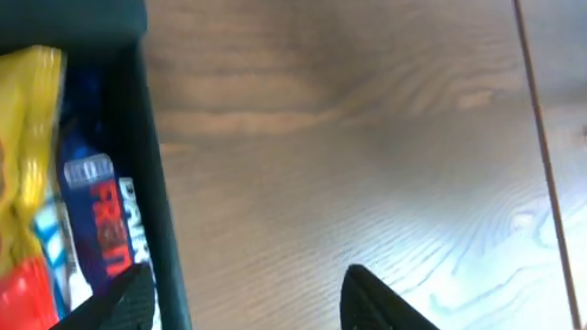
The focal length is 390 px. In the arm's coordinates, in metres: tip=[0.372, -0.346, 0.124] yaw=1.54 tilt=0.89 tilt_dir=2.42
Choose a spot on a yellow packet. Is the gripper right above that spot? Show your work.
Yellow packet: pixel (4, 124)
Going straight down, the gripper lands at: (84, 249)
Offset right in the image ≈ -0.048 m
Offset up in the image ≈ 0.047 m
Image right, in the arm's axes = (cos(yaw), sin(yaw)) = (cos(1.54), sin(1.54)) = (0.031, 1.000)
Image up, in the arm's axes = (-sin(yaw), cos(yaw)) = (-1.000, 0.031)
Move = offset right × image right + offset up × image up = -0.048 × (0.031, 1.000) + 0.047 × (-1.000, 0.031) = (-0.048, -0.047) m
New position = tip + move = (0.372, -0.346) + (-0.048, -0.047) = (0.324, -0.393) m
Length of the move = √((-0.048)² + (-0.047)²) = 0.067 m
Lined up (within 0.02 m)? 0.067 ≥ 0.02, so no
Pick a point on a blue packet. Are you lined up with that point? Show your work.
Blue packet: pixel (100, 230)
Going straight down, the gripper lands at: (84, 249)
Offset right in the image ≈ -0.015 m, ignoring height (the point only appears right of the landing spot because of the viewpoint)
Offset up in the image ≈ 0.012 m
Image right, in the arm's axes = (cos(yaw), sin(yaw)) = (cos(1.54), sin(1.54)) = (0.031, 1.000)
Image up, in the arm's axes = (-sin(yaw), cos(yaw)) = (-1.000, 0.031)
Move = offset right × image right + offset up × image up = -0.015 × (0.031, 1.000) + 0.012 × (-1.000, 0.031) = (-0.012, -0.015) m
New position = tip + move = (0.372, -0.346) + (-0.012, -0.015) = (0.360, -0.361) m
Length of the move = √((-0.012)² + (-0.015)²) = 0.019 m
Lined up (within 0.02 m)? 0.019 < 0.02, so yes
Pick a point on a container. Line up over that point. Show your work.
Container: pixel (150, 172)
Going straight down, the gripper lands at: (84, 249)
Offset right in the image ≈ 0.002 m
Offset up in the image ≈ 0.034 m
Image right, in the arm's axes = (cos(yaw), sin(yaw)) = (cos(1.54), sin(1.54)) = (0.031, 1.000)
Image up, in the arm's axes = (-sin(yaw), cos(yaw)) = (-1.000, 0.031)
Move = offset right × image right + offset up × image up = 0.002 × (0.031, 1.000) + 0.034 × (-1.000, 0.031) = (-0.034, 0.003) m
New position = tip + move = (0.372, -0.346) + (-0.034, 0.003) = (0.338, -0.343) m
Length of the move = √((-0.034)² + 0.003²) = 0.034 m
Lined up to begin with (within 0.02 m)? 0.034 ≥ 0.02, so no
